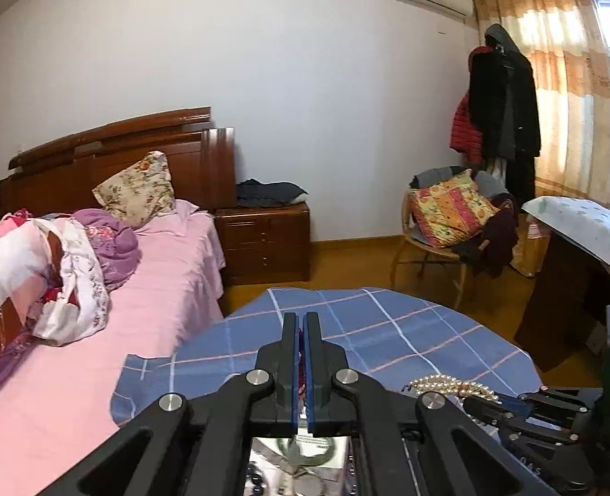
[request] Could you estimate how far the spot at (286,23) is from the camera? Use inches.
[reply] The spot at (286,23) sits about 56.6 in away.
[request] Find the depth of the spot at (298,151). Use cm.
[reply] I'd say 180.0 cm.
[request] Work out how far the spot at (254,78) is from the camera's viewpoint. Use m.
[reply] Roughly 1.552 m from the viewpoint.
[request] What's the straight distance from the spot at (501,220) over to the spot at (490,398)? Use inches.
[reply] Close to 47.6 in.
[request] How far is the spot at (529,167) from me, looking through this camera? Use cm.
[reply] It's about 132.1 cm away.
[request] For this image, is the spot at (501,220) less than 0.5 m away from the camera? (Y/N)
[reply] N.
